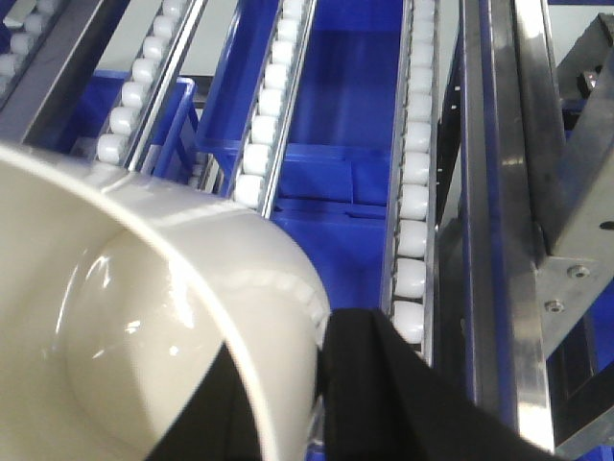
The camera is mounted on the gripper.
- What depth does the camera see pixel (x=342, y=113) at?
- roughly 93.7 centimetres
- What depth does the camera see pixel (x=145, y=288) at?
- roughly 17.5 centimetres
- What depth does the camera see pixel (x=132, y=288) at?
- roughly 17.6 centimetres
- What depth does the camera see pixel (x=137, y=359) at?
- roughly 17.8 centimetres
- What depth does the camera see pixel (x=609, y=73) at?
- roughly 26.9 centimetres
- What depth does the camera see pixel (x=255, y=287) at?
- roughly 9.4 centimetres
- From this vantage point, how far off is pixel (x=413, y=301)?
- roughly 35.6 centimetres
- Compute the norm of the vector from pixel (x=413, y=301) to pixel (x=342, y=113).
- roughly 63.8 centimetres
